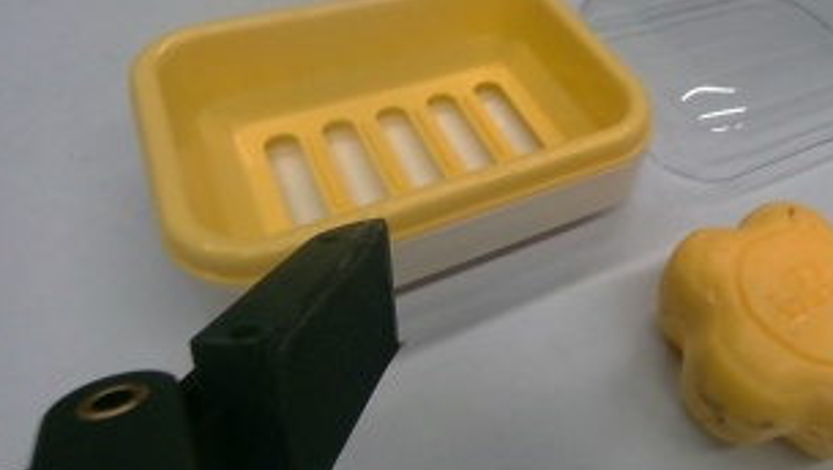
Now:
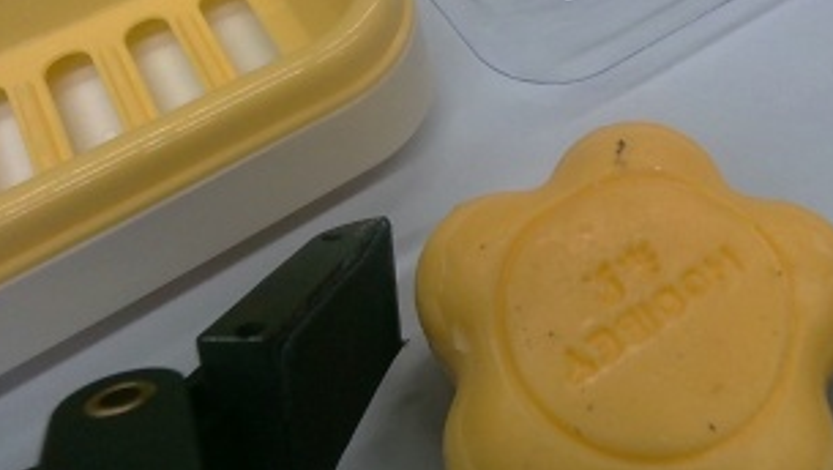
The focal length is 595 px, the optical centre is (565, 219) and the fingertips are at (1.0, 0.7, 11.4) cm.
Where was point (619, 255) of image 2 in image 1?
[799, 265]
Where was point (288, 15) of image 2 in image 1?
[535, 107]
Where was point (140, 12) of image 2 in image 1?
[437, 89]
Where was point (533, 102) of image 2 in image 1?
[688, 190]
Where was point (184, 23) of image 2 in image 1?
[467, 100]
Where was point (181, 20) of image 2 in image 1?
[465, 98]
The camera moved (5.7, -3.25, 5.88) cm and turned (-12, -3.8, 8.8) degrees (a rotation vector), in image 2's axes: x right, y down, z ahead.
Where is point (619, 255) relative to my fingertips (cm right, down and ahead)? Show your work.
Match in image 1: (799, 265)
Lens distortion: small
Corrected for the turn = (799, 265) rotated by (12, 3.8, -8.8) degrees = (844, 99)
Parallax in x = 844 - 619 = 225 px
Pixels from centre = 844 - 565 = 279 px
Depth = (focal length × move right - pixels from centre × move ahead) / parallax = (595 × 5.7 - 279 × 5.88) / 225 = (3391.5 - 1640.52) / 225 = 1750.98 / 225 = 7.8 cm
Right of the camera = (x - centre x) × depth / focal length = (619 - 565) × 7.8 / 595 = 0.7 cm
Down from the camera = (y - centre y) × depth / focal length = (255 - 219) × 7.8 / 595 = 0.5 cm
Offset = (right, down, depth) - fingertips = (0.7, 0.5, 7.8) - (1.0, 0.7, 11.4) = (-0.3, -0.2, -3.6) cm
Would closing now pinch that exact spot? maybe
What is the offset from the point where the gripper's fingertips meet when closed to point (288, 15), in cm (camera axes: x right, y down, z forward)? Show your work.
Match in image 1: (535, 107)
Lens distortion: small
Corrected for the turn = (535, 107) rotated by (12, 3.8, -8.8) degrees = (546, -25)
Parallax in x = 546 - 288 = 258 px
Pixels from centre = 546 - 565 = -19 px
Depth = (focal length × move right - pixels from centre × move ahead) / parallax = (595 × 5.7 - (-19) × 5.88) / 258 = (3391.5 - (-111.72)) / 258 = 3503.22 / 258 = 13.6 cm
Right of the camera = (x - centre x) × depth / focal length = (288 - 565) × 13.6 / 595 = -6.3 cm
Down from the camera = (y - centre y) × depth / focal length = (15 - 219) × 13.6 / 595 = -4.7 cm
Offset = (right, down, depth) - fingertips = (-6.3, -4.7, 13.6) - (1.0, 0.7, 11.4) = (-7.3, -5.4, 2.2) cm
Would closing now pinch that exact spot? no
